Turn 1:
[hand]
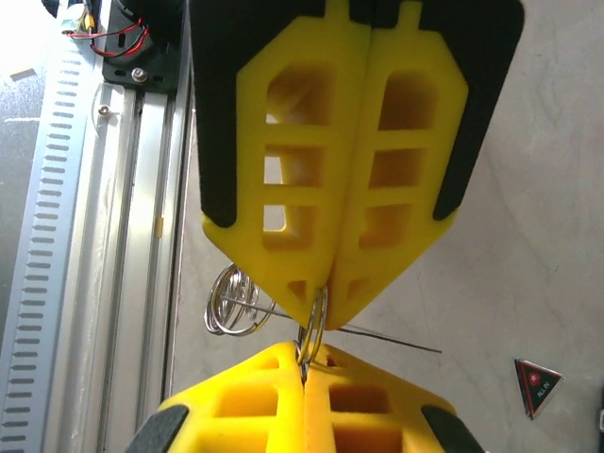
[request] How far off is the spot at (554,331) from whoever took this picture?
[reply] The camera is 44.3 cm from the spot at (554,331).
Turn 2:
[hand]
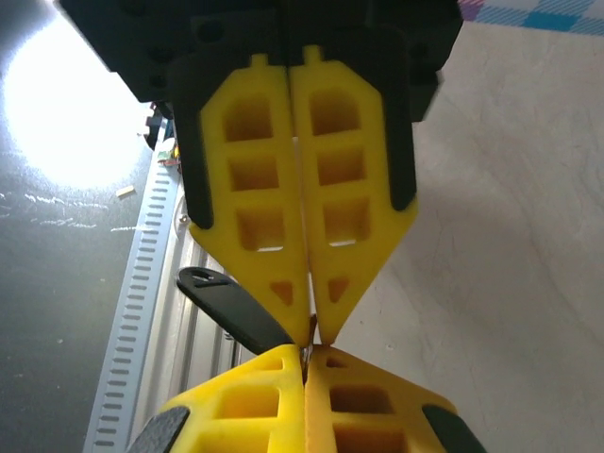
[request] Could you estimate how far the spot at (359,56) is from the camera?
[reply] Around 7.8 cm.
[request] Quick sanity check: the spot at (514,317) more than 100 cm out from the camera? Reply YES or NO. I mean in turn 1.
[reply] NO
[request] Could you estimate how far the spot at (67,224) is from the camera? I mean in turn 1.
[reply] I'd say 33.6 cm.
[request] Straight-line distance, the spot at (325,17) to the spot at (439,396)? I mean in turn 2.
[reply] My estimate is 7.8 cm.
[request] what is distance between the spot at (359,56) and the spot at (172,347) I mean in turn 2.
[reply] Approximately 38.2 cm.
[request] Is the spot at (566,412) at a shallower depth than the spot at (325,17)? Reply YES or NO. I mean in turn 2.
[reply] NO
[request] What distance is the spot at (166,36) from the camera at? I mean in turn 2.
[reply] The camera is 8.9 cm from the spot at (166,36).
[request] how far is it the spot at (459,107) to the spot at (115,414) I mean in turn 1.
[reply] Close to 37.1 cm.
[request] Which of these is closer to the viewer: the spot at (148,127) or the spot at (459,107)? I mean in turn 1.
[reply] It's the spot at (459,107).
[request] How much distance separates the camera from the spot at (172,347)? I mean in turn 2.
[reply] The camera is 39.1 cm from the spot at (172,347).
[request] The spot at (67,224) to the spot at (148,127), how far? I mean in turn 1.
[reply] 11.8 cm
